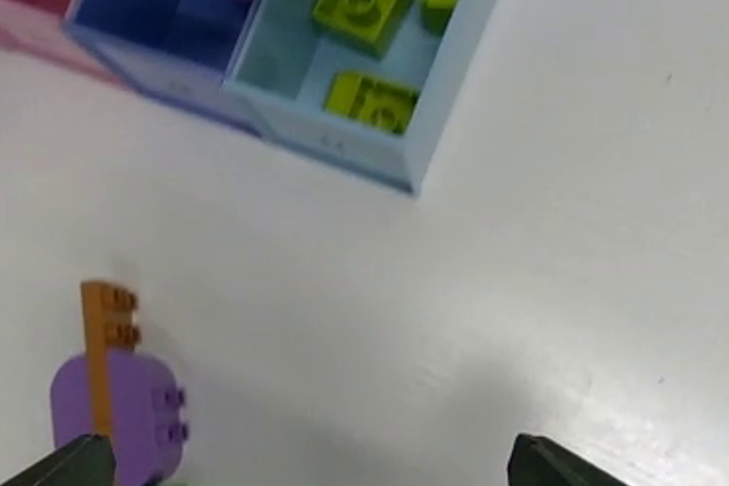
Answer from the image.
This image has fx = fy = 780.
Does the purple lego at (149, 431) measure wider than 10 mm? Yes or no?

yes

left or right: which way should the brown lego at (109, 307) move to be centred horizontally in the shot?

right

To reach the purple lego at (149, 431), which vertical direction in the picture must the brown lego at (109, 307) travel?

down

